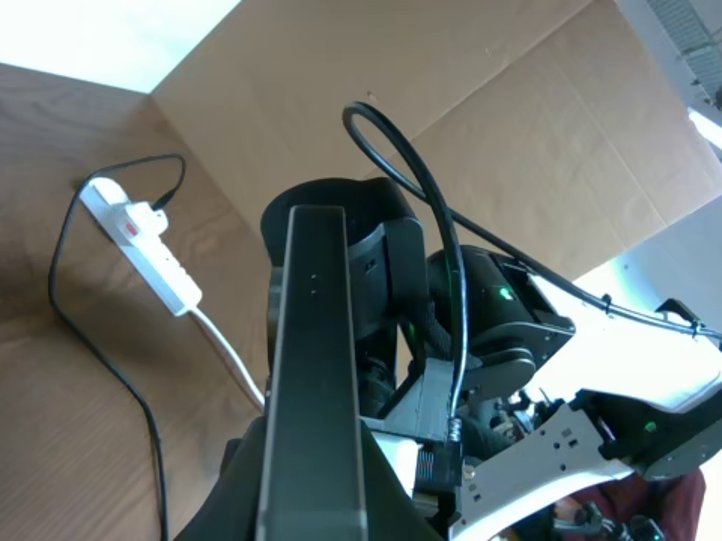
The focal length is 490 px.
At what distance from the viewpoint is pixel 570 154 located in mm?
924

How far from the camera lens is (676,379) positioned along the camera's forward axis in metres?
0.353

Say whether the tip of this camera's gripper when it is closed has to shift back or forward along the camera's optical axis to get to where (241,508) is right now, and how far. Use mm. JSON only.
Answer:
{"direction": "back", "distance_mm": 32}

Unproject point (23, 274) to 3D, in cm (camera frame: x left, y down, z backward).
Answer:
(33.0, 0.4, -45.0)

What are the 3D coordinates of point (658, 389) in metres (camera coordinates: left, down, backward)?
(-0.207, 0.084, -0.356)

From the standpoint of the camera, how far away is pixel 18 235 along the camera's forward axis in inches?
18.55

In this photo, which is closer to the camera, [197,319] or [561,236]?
[197,319]

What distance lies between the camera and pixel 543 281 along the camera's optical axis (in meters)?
0.306

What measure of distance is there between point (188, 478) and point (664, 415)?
429 millimetres

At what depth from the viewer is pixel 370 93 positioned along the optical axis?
93.4 cm

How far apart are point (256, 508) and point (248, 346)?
705mm

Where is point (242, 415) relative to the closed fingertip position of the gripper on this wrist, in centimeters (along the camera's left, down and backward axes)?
(14.7, 15.6, -53.6)

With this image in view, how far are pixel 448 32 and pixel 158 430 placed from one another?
0.813 meters

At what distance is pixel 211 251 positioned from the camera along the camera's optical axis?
0.820m

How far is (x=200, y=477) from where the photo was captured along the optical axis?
50.0cm

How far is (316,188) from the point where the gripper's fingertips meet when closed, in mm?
175

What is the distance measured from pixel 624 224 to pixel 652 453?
650mm

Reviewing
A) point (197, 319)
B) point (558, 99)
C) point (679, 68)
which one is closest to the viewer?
point (197, 319)

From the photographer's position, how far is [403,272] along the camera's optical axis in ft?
0.776

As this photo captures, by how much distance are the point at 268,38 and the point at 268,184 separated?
279mm

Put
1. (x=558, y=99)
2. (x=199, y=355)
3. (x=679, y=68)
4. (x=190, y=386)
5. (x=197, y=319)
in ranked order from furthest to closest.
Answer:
(x=679, y=68) → (x=558, y=99) → (x=197, y=319) → (x=199, y=355) → (x=190, y=386)

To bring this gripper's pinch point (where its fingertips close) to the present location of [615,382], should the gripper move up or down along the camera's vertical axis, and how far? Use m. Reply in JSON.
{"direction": "down", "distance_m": 0.041}

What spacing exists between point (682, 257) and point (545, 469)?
12.477ft

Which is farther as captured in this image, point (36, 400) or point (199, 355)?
point (199, 355)

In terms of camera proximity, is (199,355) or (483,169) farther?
(483,169)

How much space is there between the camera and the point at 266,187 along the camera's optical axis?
99.5 centimetres

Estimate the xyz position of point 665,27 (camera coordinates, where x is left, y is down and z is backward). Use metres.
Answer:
(-1.950, -1.564, -3.282)
